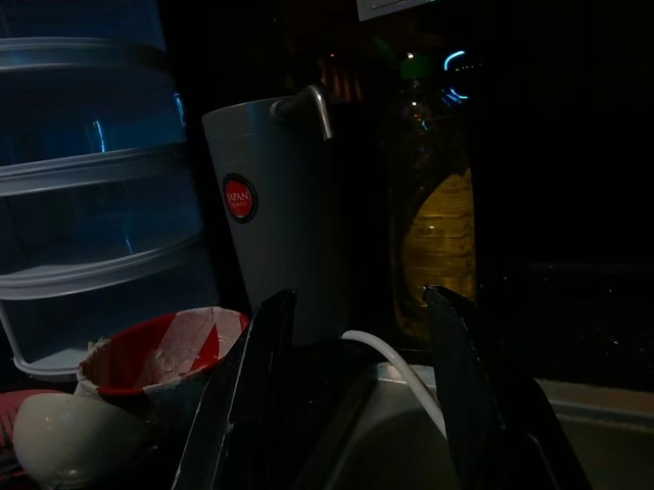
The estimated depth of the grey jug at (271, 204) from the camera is thirty-eight centimetres.
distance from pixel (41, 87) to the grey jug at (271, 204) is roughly twenty-five centimetres
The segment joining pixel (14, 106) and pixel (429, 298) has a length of forty-nine centimetres.
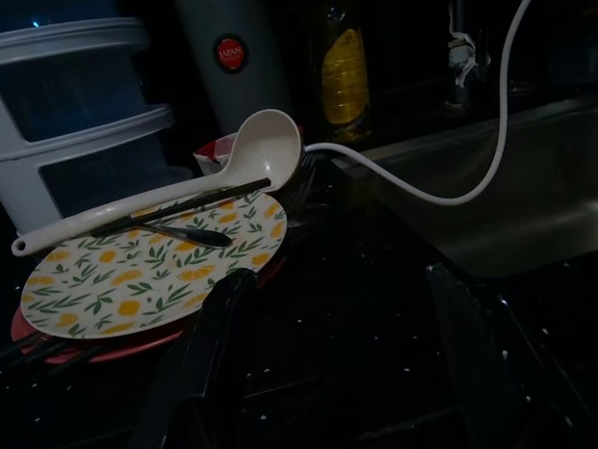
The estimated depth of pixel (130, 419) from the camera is twenty centimetres.
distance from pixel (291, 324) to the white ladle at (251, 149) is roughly nineteen centimetres
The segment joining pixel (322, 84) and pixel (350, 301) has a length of forty-six centimetres.
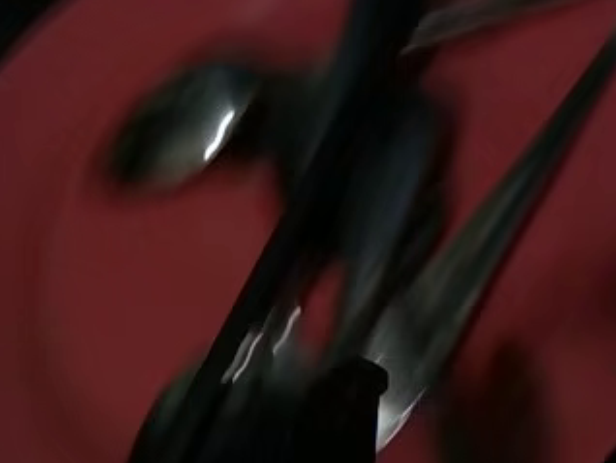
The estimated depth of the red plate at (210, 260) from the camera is twenty-two centimetres.
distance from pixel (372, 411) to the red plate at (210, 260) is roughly twelve centimetres
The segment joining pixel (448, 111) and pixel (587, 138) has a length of four centimetres.
